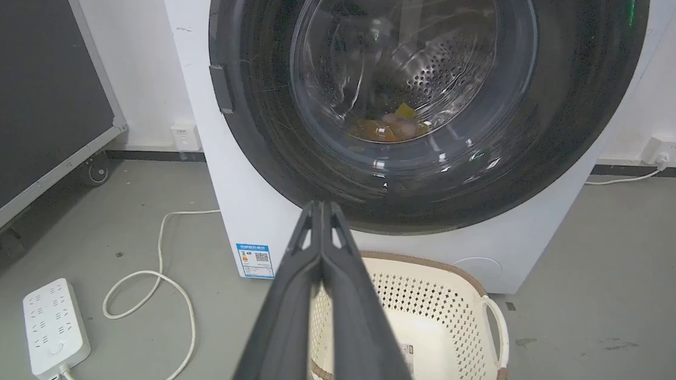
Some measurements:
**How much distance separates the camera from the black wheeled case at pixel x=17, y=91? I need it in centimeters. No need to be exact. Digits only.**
68

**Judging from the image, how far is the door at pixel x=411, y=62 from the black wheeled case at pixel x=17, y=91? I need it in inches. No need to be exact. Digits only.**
38

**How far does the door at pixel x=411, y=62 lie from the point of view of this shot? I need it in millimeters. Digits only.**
409

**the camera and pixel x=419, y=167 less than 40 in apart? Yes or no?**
yes

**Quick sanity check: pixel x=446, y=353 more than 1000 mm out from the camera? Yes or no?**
no

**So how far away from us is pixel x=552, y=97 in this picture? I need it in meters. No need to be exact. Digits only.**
0.36

